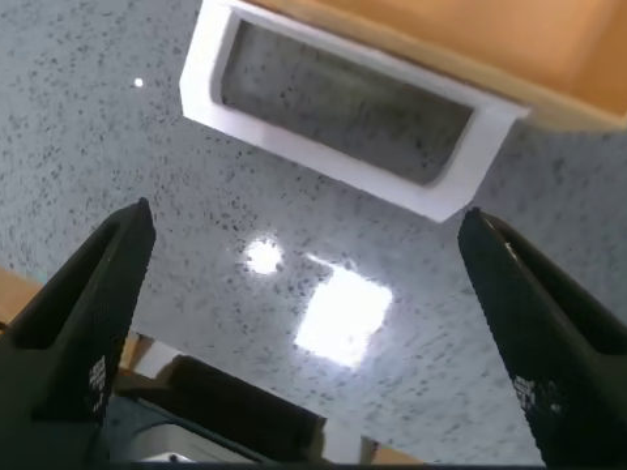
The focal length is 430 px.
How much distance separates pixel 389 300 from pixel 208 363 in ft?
0.40

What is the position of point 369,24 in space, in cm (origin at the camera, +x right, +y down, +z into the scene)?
(1.9, -7.5, 15.4)

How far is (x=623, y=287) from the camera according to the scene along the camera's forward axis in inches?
9.05

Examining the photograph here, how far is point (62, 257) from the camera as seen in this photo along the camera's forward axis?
262mm

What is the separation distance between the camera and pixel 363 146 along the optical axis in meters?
0.23

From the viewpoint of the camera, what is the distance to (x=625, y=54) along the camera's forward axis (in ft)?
0.59

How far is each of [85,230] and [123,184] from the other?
4.1 centimetres

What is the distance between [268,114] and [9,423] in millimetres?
199

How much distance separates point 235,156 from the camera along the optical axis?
0.24m

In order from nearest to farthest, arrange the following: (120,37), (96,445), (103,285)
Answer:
(96,445) < (103,285) < (120,37)

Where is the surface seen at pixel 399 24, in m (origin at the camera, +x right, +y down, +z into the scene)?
(0.042, -0.105, 0.217)

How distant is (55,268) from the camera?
10.39 inches

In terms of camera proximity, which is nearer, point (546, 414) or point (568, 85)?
point (546, 414)

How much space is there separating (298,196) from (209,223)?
0.06 meters

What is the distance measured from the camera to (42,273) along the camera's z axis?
266 millimetres

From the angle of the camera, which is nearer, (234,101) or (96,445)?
(96,445)

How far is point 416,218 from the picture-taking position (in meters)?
0.23

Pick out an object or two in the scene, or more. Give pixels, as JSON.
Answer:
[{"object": "handle", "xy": [316, 137]}]
